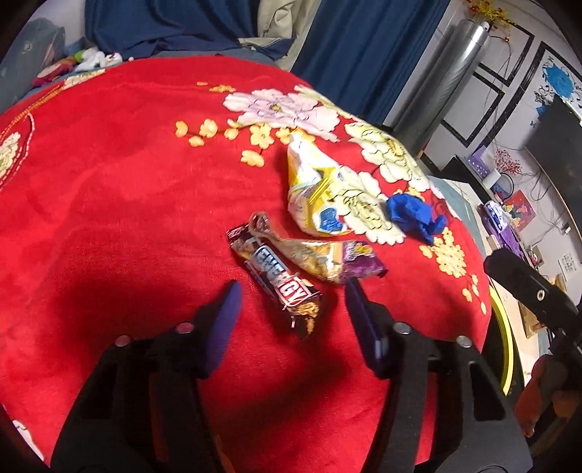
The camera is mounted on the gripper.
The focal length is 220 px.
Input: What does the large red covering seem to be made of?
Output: Fabric
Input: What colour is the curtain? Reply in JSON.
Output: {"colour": "blue"}
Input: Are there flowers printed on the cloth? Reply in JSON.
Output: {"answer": "yes"}
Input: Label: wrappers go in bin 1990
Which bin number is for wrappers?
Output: Bin 1990
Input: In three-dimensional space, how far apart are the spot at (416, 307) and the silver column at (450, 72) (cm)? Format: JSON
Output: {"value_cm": 240.0}
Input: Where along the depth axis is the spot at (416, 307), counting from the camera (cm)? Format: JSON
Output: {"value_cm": 15.1}
